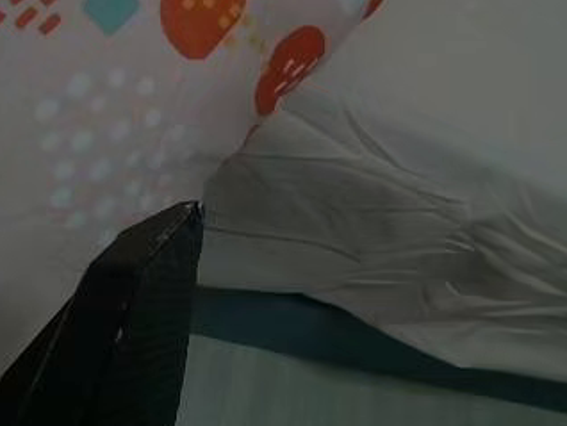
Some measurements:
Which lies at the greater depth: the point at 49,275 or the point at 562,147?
The point at 562,147.
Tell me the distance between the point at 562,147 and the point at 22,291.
Approximately 0.370 m.
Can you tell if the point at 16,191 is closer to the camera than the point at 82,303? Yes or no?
No.
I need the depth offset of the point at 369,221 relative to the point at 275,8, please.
Approximately 0.192 m.
